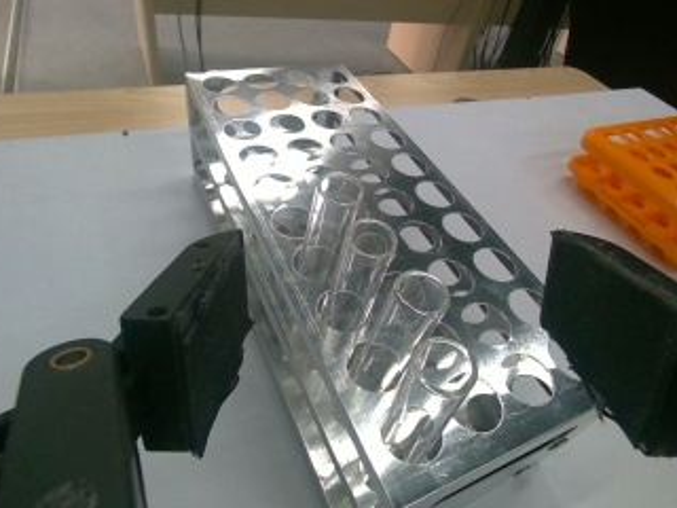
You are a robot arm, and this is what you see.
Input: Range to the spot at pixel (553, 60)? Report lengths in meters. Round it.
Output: 1.45 meters
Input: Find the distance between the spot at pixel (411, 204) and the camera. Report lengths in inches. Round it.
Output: 8 inches
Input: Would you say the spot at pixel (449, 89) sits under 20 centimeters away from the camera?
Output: No
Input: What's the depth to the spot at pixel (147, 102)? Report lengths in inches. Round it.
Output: 16 inches
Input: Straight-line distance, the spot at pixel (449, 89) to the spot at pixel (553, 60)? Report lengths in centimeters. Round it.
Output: 117 centimeters
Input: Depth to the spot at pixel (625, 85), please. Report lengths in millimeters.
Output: 1221 millimeters
